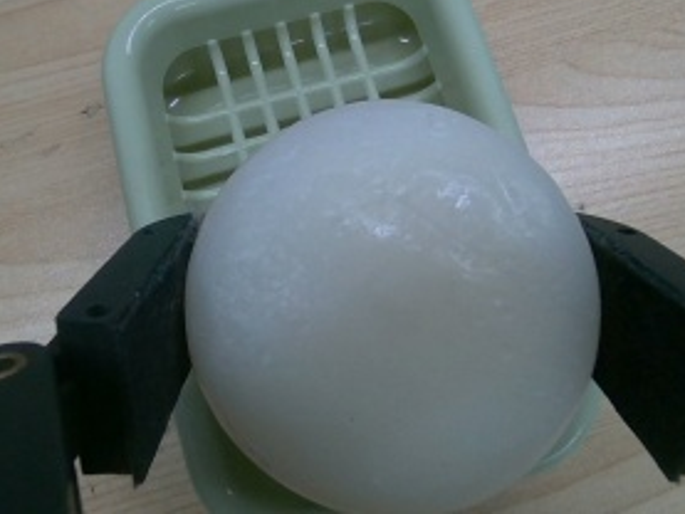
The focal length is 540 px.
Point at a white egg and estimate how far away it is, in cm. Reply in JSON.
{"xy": [394, 302], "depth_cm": 7.2}
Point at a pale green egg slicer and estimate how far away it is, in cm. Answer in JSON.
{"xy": [332, 25], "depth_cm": 13.5}
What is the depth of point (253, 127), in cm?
13.3
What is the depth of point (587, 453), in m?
0.134
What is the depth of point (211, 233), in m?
0.080
